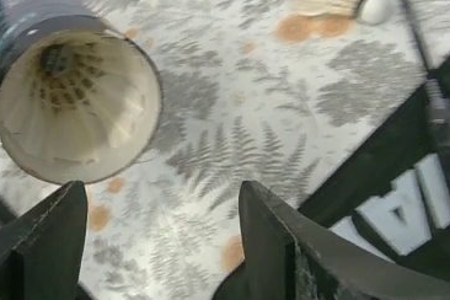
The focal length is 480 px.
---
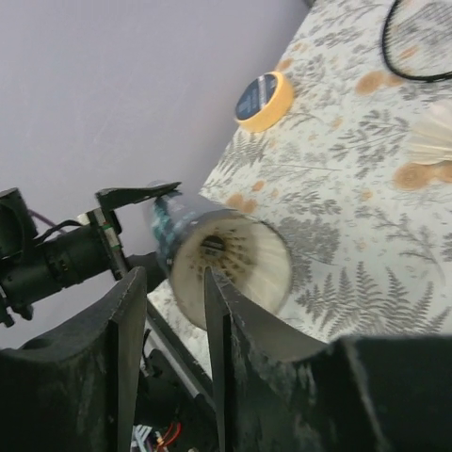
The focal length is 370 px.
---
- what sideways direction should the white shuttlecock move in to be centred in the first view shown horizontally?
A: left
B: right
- B
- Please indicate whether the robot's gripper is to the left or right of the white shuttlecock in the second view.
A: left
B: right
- A
